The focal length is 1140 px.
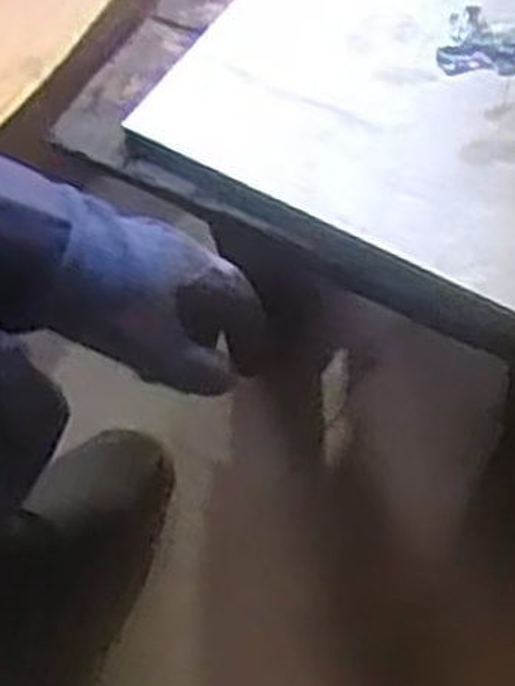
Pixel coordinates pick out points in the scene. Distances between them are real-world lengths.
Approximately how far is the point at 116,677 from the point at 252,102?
43.3cm

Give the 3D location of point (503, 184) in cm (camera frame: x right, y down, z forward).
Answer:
(15.0, -9.6, 68.6)

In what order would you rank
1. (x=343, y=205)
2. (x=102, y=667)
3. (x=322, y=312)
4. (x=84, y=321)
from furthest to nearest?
(x=322, y=312) > (x=102, y=667) > (x=343, y=205) > (x=84, y=321)

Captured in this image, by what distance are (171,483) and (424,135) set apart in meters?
0.369

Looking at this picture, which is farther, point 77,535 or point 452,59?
point 77,535

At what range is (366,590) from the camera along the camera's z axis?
89.2cm

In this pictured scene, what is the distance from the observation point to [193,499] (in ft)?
3.033

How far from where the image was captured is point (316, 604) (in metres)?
0.891

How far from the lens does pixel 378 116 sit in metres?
0.724

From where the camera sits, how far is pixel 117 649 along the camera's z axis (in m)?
0.869

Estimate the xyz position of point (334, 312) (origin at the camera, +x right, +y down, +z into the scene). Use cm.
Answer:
(6.5, -2.5, 94.8)

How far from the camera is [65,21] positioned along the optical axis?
105.5cm

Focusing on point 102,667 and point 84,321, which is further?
point 102,667

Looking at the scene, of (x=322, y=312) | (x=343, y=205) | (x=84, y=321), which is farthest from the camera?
(x=322, y=312)

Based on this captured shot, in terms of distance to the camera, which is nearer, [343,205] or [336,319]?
[343,205]

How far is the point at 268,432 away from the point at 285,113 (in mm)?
301

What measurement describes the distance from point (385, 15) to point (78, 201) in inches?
12.46

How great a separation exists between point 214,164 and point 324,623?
1.226 ft

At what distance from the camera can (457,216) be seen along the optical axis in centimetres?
67.8

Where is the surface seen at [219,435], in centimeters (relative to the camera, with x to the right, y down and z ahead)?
(-3.0, 7.6, 93.8)

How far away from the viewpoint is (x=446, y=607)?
34.65 inches

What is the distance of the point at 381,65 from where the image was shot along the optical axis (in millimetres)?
745

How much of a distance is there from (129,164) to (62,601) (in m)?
0.344
